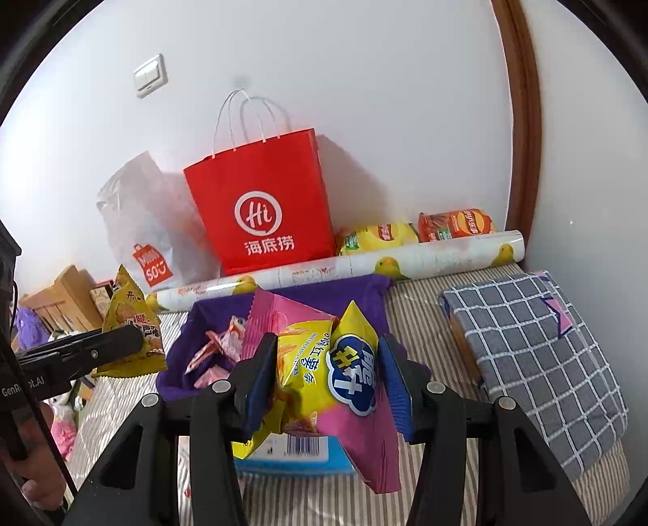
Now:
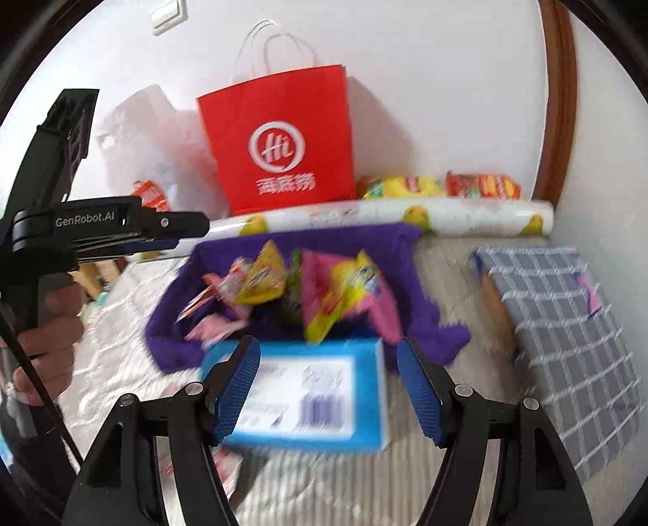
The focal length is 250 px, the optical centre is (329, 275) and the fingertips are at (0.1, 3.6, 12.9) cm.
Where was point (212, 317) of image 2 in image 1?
[214, 368]
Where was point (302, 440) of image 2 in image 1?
[290, 464]
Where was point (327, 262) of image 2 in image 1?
[310, 314]
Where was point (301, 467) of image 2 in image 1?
[294, 489]
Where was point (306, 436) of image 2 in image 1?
[293, 461]
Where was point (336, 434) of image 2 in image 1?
[316, 458]
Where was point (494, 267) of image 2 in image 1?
[459, 307]
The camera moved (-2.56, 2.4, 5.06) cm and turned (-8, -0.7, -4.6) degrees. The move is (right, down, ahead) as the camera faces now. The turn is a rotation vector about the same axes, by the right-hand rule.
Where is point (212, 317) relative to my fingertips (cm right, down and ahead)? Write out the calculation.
In image 1: (214, 368)
Lens distortion: too large to triangulate
Depth ≈ 26.4 cm
Right of the camera ≈ -13.5 cm
Down from the camera ≈ 4.8 cm
From the fingertips = (right, down, depth) - fingertips = (-13.5, 4.8, 26.4) - (0.1, 3.6, 12.9) = (-13.6, 1.2, 13.5) cm
Would closing now pinch that exact spot? no
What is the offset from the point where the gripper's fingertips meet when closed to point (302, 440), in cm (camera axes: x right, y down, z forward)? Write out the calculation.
In image 1: (290, 464)
Lens distortion: too large to triangulate
Depth ≈ 14.6 cm
Right of the camera ≈ -1.9 cm
Down from the camera ≈ 11.5 cm
From the fingertips = (right, down, depth) - fingertips = (-1.9, 11.5, 14.6) - (0.1, 3.6, 12.9) = (-2.0, 7.9, 1.7) cm
Would closing now pinch that exact spot? no
